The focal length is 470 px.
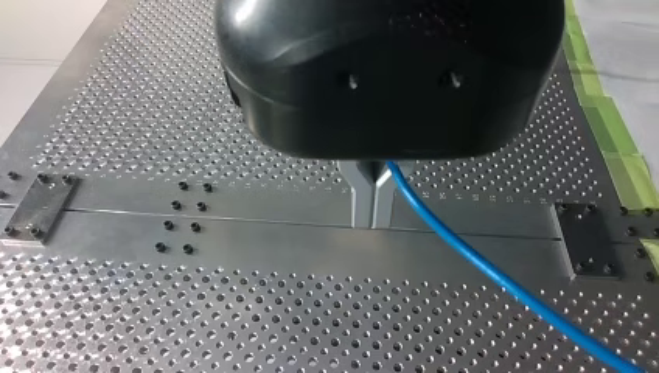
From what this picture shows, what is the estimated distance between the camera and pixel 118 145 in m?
0.622

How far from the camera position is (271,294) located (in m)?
0.487

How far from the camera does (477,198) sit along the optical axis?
1.880 feet

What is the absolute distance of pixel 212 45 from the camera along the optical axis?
773 millimetres

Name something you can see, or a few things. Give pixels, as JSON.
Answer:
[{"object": "cable", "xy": [468, 257]}]

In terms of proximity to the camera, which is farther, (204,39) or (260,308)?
(204,39)

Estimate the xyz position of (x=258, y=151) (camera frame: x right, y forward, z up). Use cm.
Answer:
(-10.0, 61.9, 6.5)

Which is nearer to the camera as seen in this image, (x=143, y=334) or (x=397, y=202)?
(x=143, y=334)

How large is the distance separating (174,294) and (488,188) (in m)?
0.383

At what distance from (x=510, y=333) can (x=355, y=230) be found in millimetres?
192

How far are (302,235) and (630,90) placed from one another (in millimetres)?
557

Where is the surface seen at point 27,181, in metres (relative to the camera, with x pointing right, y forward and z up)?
(-0.376, 0.579, 0.025)

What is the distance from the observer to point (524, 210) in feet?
1.845

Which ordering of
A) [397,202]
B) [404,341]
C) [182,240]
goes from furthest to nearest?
1. [397,202]
2. [182,240]
3. [404,341]

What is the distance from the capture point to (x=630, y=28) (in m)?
0.840

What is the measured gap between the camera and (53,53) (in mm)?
766

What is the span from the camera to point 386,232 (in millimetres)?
539
